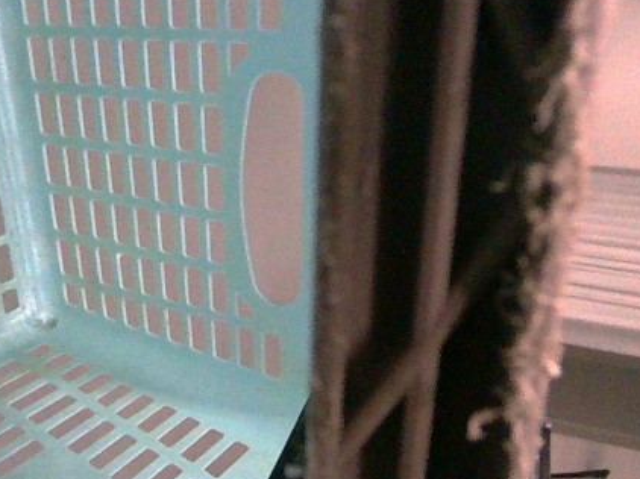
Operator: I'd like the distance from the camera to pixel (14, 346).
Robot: About 13.0 inches
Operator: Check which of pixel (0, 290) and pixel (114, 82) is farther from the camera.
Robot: Pixel (0, 290)
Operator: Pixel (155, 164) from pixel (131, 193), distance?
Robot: About 0.9 inches
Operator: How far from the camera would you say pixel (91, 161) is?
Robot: About 11.8 inches
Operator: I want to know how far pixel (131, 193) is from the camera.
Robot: About 11.6 inches
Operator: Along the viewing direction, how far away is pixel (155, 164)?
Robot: About 11.1 inches
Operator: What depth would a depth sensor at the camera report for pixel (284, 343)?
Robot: About 11.0 inches
